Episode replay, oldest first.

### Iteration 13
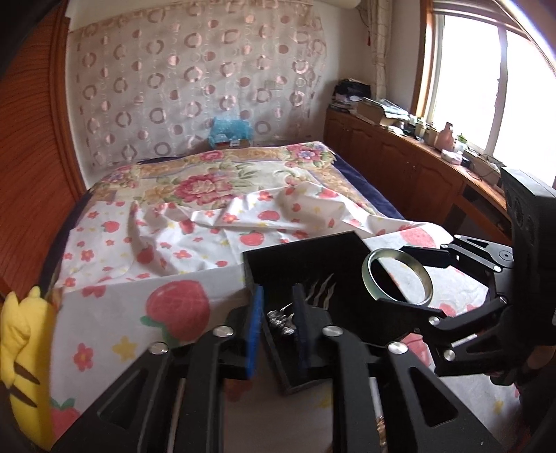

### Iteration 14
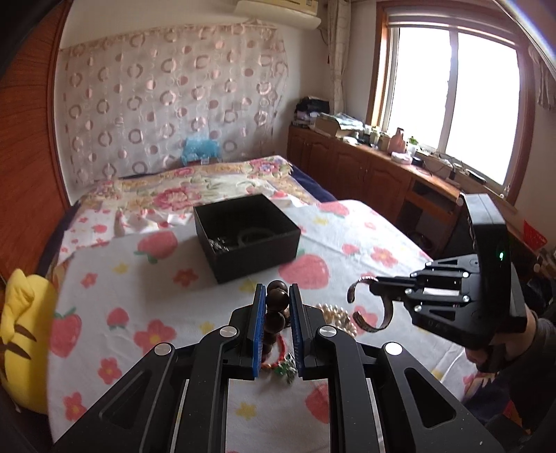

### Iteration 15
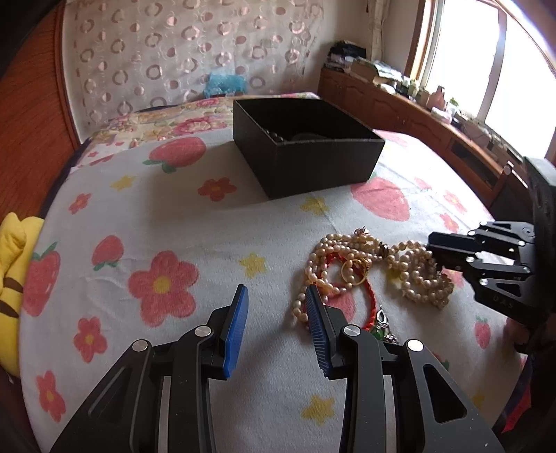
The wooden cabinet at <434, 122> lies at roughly 90.4 centimetres from the camera.
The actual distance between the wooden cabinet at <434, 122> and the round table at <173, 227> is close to 145.5 centimetres.
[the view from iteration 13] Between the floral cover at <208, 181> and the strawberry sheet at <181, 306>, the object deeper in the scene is the floral cover.
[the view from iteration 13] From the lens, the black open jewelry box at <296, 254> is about 21.4 centimetres away.
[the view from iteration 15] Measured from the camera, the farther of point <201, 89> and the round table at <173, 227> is point <201, 89>.
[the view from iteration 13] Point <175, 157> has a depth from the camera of 113.6 centimetres.
